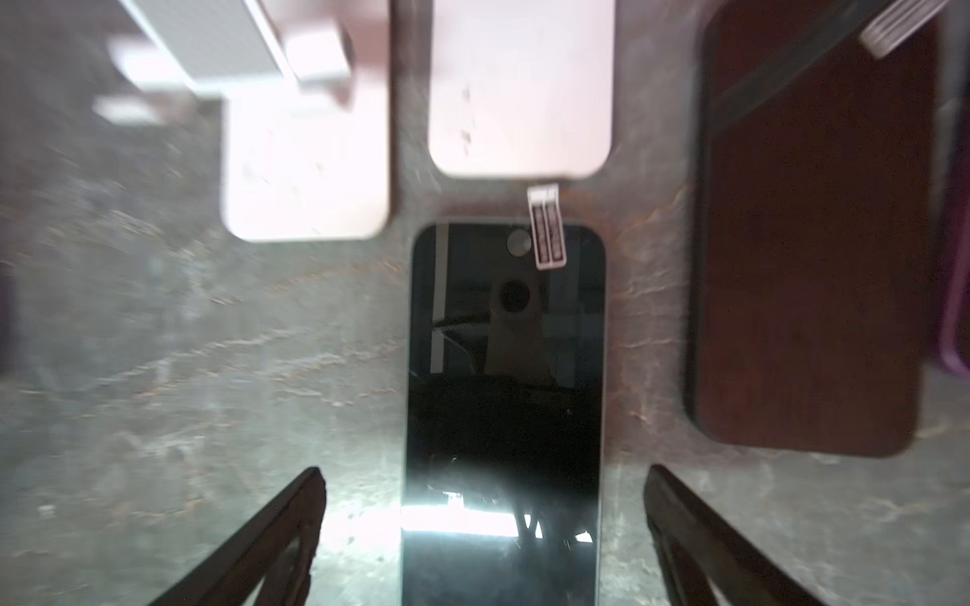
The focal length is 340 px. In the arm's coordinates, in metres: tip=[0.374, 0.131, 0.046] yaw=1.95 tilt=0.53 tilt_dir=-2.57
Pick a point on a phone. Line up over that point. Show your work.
Phone: pixel (500, 508)
Spot straight below the gripper: (484, 448)
Offset right in the picture: about 0.005 m
Offset up in the picture: about -0.019 m
Picture right, in the arm's axes = (cos(yaw), sin(yaw)) = (cos(1.95), sin(1.95)) = (-0.370, 0.929)
Picture up, in the arm's axes = (-sin(yaw), cos(yaw)) = (-0.929, -0.370)
Move = offset right * picture right + offset up * picture up = 0.005 * (-0.370, 0.929) + (-0.019) * (-0.929, -0.370) = (0.016, 0.012) m
Goal = tip + move = (0.374, 0.131) + (0.016, 0.012) = (0.390, 0.143) m
Distance to move = sqrt(0.016^2 + 0.012^2) = 0.02000 m
Lined up to begin with (within 0.02 m)? 0.02000 >= 0.02, so no
